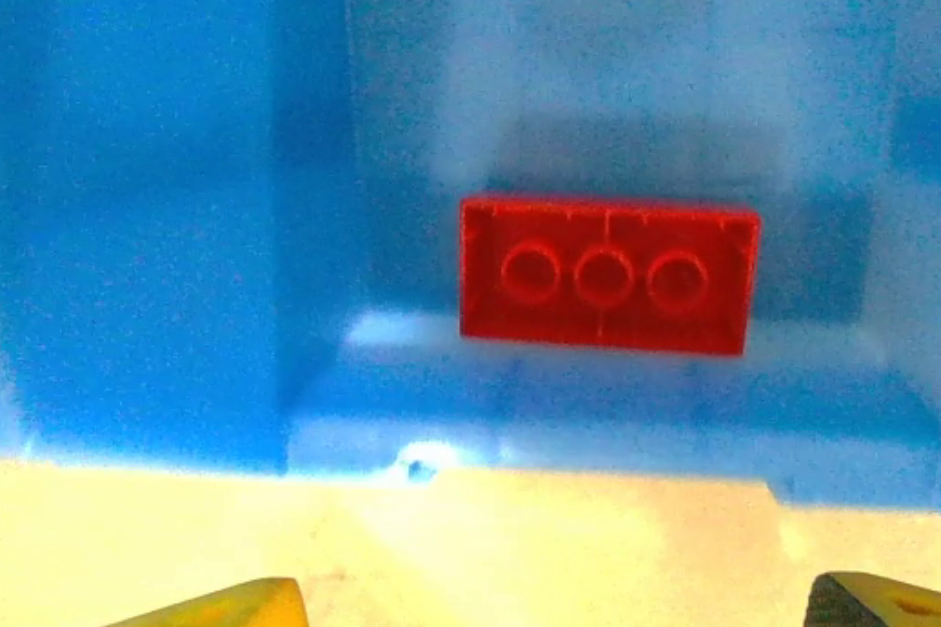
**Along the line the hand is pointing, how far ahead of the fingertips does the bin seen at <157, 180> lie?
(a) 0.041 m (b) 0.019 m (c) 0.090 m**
a

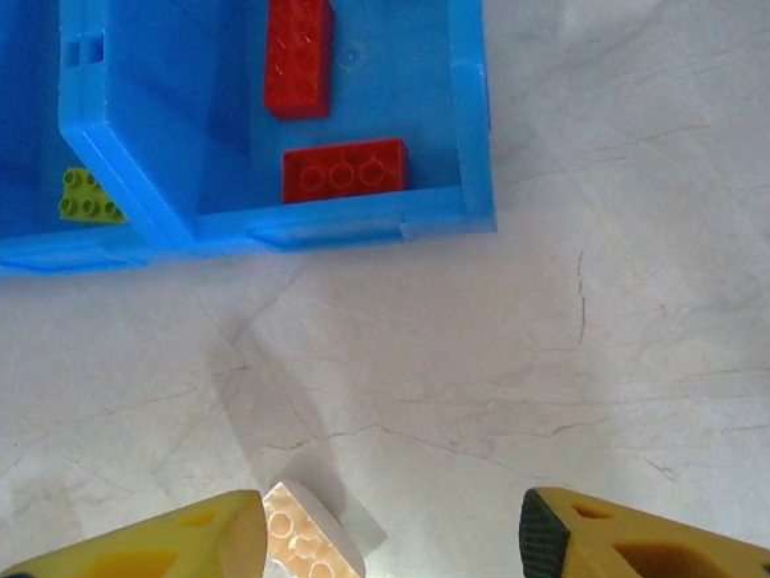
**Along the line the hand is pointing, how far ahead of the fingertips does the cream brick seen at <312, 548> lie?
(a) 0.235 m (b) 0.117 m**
b

